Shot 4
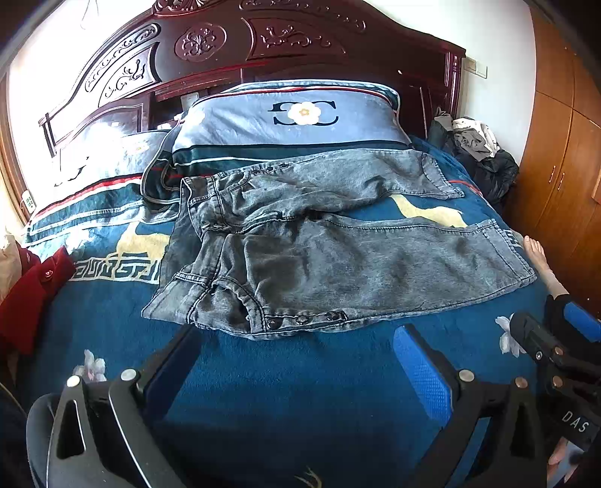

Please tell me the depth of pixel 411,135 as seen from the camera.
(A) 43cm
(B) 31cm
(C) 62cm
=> C
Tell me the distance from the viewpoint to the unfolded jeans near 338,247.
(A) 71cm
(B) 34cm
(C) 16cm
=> B
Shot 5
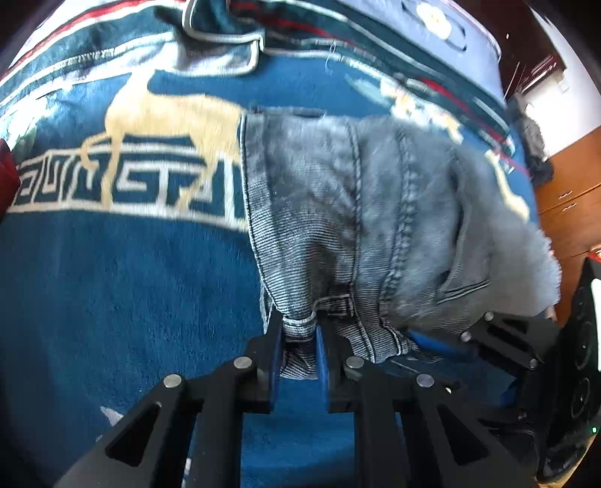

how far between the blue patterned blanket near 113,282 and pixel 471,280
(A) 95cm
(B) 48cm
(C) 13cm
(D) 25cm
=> D
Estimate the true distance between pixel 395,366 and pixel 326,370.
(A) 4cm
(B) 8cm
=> B
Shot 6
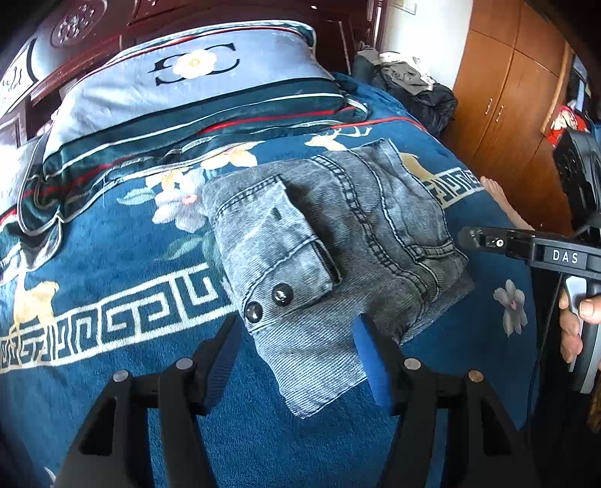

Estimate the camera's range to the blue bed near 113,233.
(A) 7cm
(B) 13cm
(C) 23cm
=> C
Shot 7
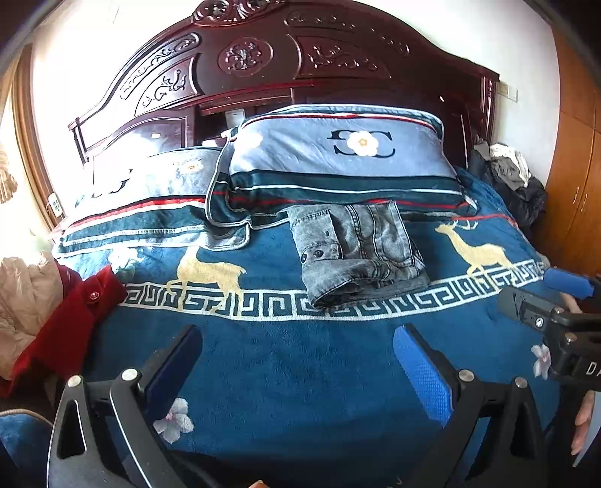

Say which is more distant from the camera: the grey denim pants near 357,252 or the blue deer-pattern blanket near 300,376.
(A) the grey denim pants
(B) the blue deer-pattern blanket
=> A
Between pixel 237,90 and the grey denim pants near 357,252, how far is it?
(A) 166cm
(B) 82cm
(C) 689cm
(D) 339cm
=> B
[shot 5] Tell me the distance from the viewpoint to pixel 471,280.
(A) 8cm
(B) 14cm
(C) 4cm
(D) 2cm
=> B
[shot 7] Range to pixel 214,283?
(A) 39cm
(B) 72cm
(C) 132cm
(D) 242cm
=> A
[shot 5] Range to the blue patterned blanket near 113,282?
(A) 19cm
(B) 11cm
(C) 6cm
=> B
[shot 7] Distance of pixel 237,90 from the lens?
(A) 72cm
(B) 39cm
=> A
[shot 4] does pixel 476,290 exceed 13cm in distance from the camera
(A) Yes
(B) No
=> A
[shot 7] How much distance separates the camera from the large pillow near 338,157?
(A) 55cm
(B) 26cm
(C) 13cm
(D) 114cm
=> A
